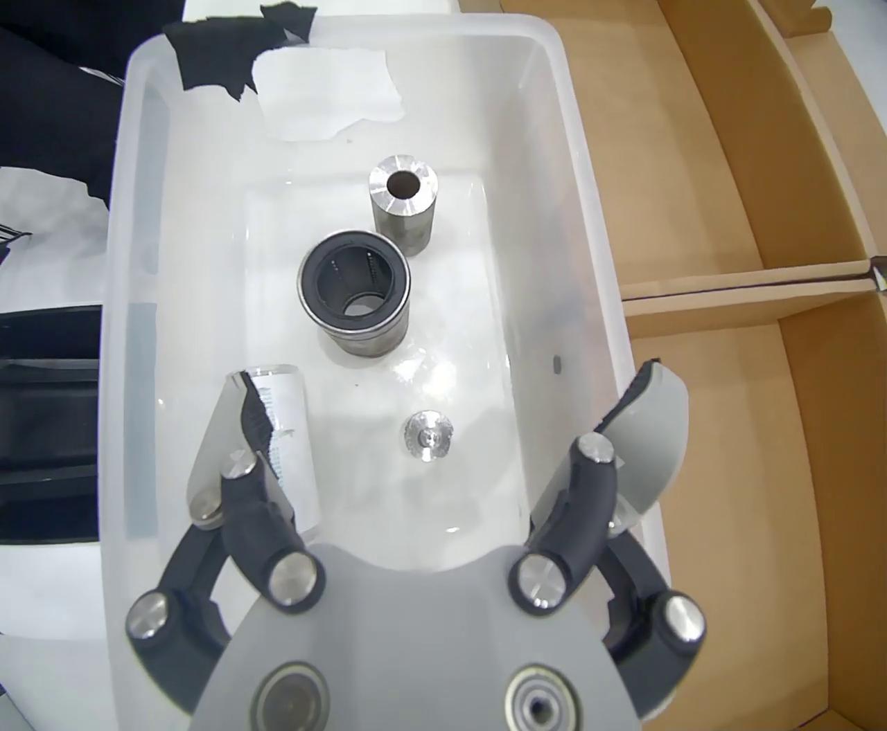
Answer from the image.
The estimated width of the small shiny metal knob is 0.030 m.
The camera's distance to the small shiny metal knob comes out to 0.208 m.
